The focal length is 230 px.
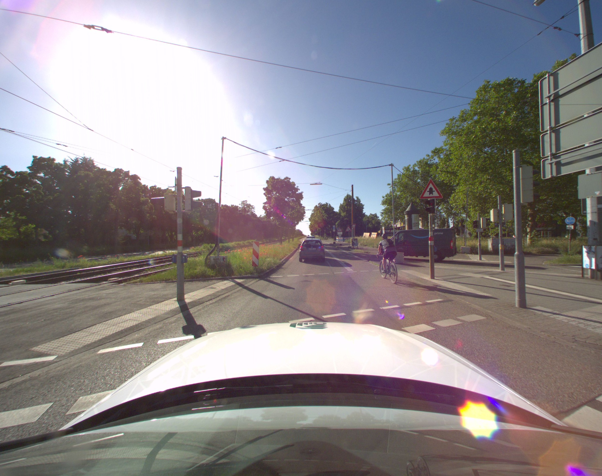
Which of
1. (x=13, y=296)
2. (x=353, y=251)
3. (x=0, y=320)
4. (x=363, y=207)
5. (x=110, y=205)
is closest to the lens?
(x=0, y=320)

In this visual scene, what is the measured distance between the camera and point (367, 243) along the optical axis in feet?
104

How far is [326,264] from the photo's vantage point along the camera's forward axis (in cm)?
1301

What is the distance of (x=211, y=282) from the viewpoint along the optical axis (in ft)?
25.6

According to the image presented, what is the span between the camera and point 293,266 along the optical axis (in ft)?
40.3

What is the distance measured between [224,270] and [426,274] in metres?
8.29

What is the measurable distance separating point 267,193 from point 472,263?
71.4ft

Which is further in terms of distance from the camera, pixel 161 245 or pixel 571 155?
pixel 161 245

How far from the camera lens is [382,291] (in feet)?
21.6

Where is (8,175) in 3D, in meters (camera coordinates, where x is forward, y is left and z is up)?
(27.88, 36.74, 7.50)

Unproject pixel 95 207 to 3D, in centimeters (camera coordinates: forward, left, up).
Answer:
(3105, 2894, 391)

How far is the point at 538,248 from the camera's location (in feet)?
66.1

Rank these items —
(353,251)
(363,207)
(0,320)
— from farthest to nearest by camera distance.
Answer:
1. (363,207)
2. (353,251)
3. (0,320)

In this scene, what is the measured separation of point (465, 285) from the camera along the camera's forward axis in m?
7.31

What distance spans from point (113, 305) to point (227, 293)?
250 centimetres

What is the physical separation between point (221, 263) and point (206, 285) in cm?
242

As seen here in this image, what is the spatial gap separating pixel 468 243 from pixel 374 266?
17.1 meters

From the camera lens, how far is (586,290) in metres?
6.67

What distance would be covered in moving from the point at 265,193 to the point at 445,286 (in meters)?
25.2

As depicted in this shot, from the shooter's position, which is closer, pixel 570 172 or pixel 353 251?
pixel 570 172

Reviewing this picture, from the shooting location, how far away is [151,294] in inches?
240

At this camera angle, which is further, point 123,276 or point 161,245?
point 161,245

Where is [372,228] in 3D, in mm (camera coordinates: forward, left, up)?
(78448, -23368, 2690)
